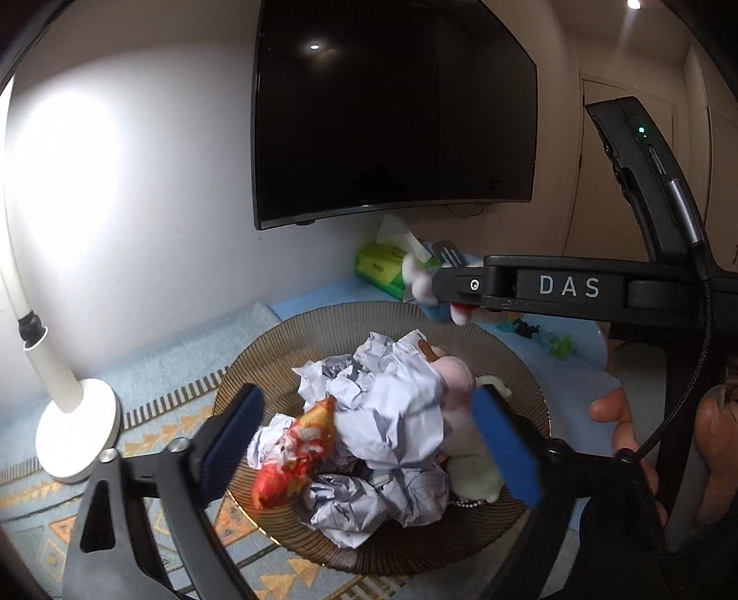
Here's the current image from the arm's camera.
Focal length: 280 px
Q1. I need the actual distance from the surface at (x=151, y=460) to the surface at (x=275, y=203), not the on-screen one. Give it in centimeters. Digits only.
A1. 27

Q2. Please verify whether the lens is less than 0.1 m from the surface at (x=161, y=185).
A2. No

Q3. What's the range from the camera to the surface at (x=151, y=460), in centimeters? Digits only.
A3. 5

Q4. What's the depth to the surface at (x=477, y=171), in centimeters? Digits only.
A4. 51

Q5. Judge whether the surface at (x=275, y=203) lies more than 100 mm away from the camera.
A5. Yes

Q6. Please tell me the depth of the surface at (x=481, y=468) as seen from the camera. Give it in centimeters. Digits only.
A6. 16

